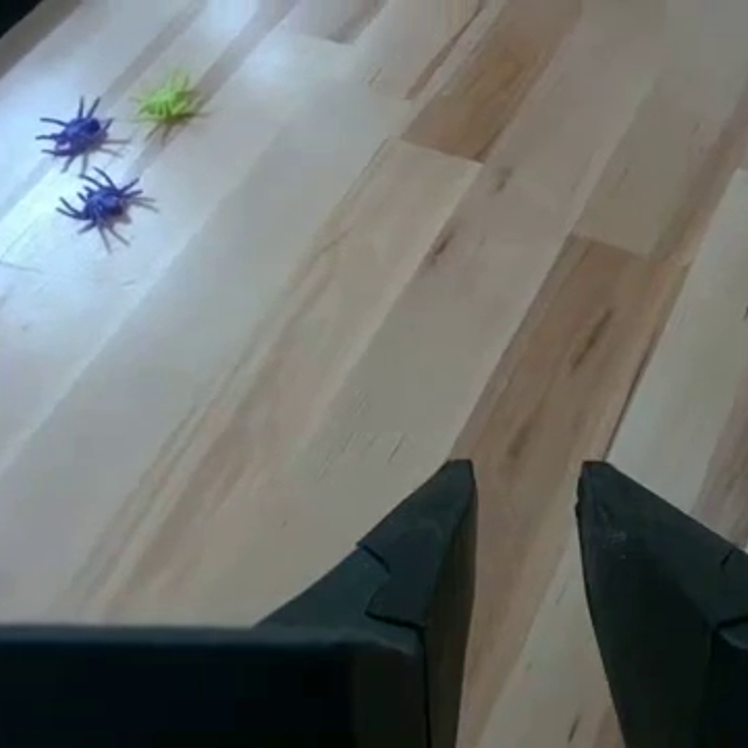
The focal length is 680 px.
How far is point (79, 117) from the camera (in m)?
0.304
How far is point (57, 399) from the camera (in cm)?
23.5
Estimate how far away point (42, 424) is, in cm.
23.0
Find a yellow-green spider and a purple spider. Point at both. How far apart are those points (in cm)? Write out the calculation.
Yellow-green spider: pixel (169, 104), depth: about 30.0 cm
Purple spider: pixel (82, 136), depth: about 29.7 cm
Gap across the image: about 4.1 cm
Depth gap = 30.0 - 29.7 = 0.3 cm
Total distance = sqrt(gap across the image^2 + depth gap^2) = sqrt(4.1^2 + 0.3^2) = 4.1 cm
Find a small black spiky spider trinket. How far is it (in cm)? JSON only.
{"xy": [104, 198], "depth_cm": 27.8}
